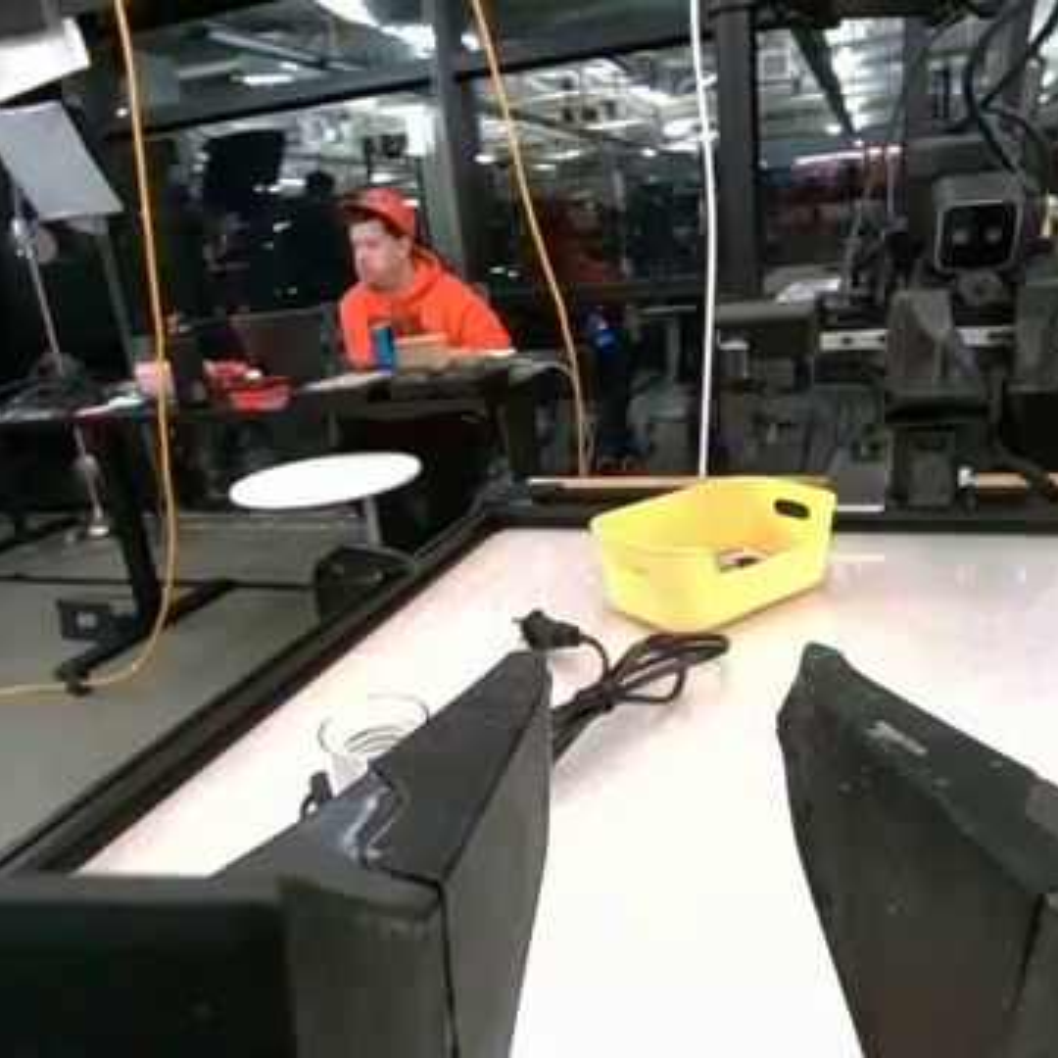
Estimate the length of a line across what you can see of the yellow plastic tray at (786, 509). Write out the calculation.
True size: about 15.9 cm
Edge pixels: (606, 586), (830, 518)
Size in the image = sqrt((830 - 606)^2 + (586 - 518)^2) = 234 px
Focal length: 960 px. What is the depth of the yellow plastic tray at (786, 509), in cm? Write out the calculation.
Depth = focal length * true size / size in the image = 960 * 15.9 / 234 = 65.2 cm
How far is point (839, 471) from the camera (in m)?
0.831
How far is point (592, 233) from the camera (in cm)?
362.8
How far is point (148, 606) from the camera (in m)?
3.253
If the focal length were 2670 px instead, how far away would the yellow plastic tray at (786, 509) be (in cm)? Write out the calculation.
Depth = focal length * true size / size in the image = 2670 * 15.9 / 234 = 181.4 cm
